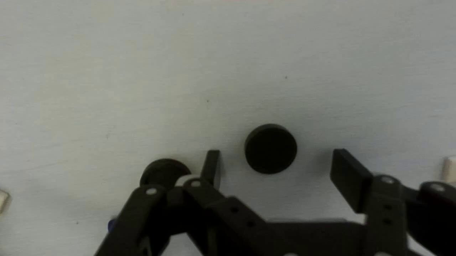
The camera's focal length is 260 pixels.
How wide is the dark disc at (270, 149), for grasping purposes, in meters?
Best guess: 0.031 m.
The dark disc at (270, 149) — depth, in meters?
It's about 0.153 m away.
